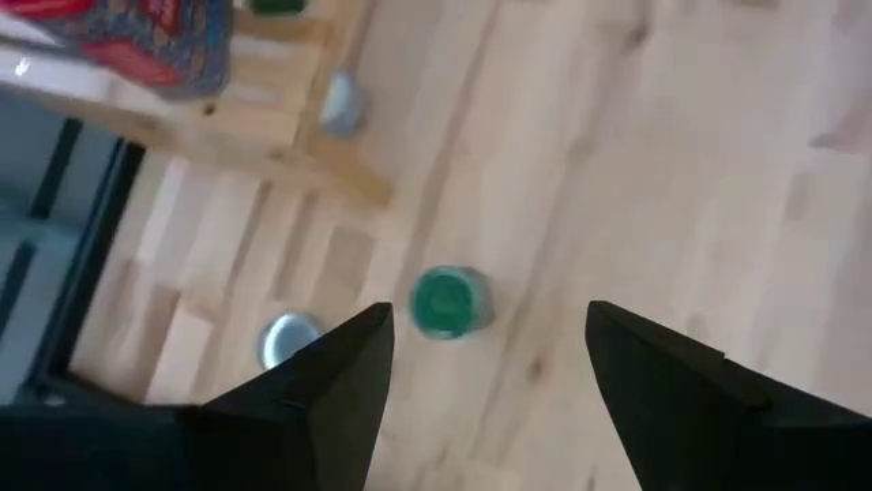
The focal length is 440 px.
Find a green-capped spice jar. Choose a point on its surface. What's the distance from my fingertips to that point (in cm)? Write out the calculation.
Where the fingertips would meet: at (480, 328), depth ≈ 11.0 cm
Green-capped spice jar: at (453, 304), depth ≈ 26.5 cm
Forward = object depth − fingertip depth = 26.5 − 11.0 = 15.5 cm
Right of the fingertips ≈ -0.2 cm
Down from the fingertips ≈ 1.3 cm
Total distance = √(forward² + right² + down²) = √(15.5² + (-0.2)² + 1.3²) = 15.6 cm
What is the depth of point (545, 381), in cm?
35.0
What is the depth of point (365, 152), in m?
0.403
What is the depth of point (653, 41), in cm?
36.9
